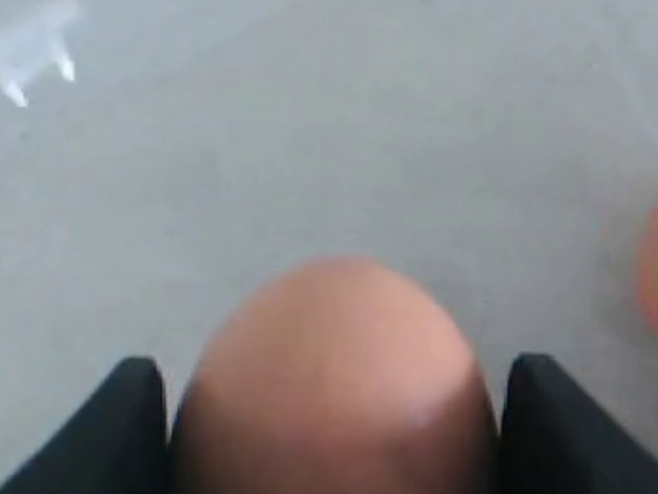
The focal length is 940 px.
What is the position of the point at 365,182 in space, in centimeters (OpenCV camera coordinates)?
(0.9, -1.6, 22.5)

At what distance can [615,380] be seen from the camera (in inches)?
8.40

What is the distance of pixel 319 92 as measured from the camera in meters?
0.228

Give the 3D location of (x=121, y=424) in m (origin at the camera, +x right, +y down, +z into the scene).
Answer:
(-0.022, 0.019, 0.102)

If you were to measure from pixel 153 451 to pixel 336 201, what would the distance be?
120 millimetres

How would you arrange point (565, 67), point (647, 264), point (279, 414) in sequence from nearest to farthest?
point (279, 414)
point (647, 264)
point (565, 67)

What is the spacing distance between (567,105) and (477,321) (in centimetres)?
5.5

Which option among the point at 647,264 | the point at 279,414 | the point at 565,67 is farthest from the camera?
the point at 565,67

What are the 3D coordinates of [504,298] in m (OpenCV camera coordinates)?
(0.041, 0.012, 0.218)

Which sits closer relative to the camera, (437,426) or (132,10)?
(437,426)

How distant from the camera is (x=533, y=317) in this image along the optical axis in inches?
8.55

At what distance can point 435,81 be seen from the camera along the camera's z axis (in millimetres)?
224

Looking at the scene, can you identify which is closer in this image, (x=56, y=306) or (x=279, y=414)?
(x=279, y=414)

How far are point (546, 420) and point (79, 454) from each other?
0.048 meters

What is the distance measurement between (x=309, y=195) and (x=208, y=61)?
0.139ft

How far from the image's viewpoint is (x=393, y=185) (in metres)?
0.224

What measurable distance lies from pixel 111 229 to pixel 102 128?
2.6 cm

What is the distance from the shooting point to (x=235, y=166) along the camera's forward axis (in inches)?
9.01

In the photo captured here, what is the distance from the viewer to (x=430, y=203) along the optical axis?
22.2cm

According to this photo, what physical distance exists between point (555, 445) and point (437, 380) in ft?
0.065

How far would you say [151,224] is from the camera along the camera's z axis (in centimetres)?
23.1

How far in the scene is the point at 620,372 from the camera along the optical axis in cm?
21.3

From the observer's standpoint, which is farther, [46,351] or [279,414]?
[46,351]
